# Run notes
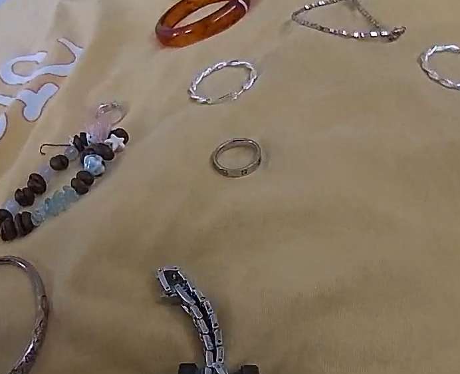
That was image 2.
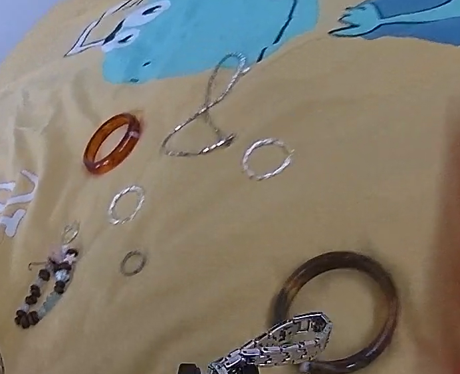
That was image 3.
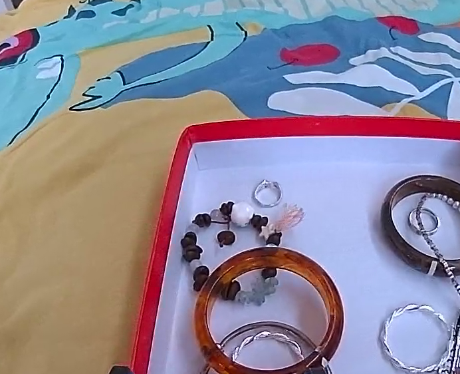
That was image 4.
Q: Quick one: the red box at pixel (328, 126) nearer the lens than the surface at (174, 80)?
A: yes
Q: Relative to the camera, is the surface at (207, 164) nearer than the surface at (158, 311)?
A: no
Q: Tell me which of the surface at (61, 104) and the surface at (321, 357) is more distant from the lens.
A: the surface at (61, 104)
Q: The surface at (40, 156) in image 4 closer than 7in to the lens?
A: no
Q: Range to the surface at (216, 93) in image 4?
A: 14.3in
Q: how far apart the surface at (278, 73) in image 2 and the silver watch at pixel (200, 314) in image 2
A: 5.4in
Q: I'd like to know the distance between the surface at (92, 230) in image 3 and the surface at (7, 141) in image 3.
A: 11.6in
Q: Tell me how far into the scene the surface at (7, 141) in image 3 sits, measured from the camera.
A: 21.2in
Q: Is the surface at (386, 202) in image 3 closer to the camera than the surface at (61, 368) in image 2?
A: no
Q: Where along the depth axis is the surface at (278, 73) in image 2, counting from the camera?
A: 8.4in
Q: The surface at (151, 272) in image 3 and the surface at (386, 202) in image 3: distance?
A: 6.8in
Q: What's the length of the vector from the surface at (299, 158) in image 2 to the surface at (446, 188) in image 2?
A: 2.4in
